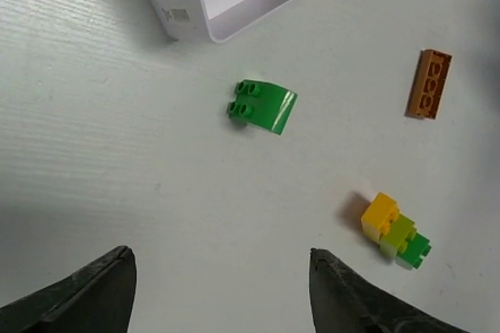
- To push the orange-brown brick at (433,63) off the nearer of the photo's left and right edges, which side of it do I poke, left or right?
= left
- Suppose the planner flips the frame vertically. Which side, right or left, holds the orange-brown brick at (433,63)?
= right
